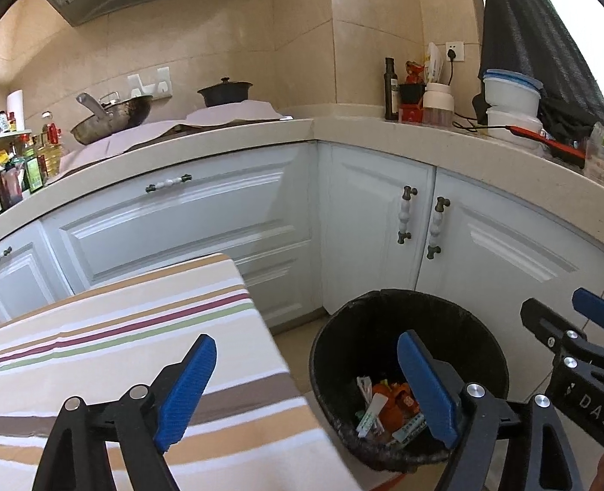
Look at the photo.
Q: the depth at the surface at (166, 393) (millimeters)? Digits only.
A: 67
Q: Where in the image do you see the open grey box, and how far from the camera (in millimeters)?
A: Not found
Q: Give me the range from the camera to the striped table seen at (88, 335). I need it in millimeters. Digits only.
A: 244
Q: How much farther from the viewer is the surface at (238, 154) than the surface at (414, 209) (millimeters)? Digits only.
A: 166
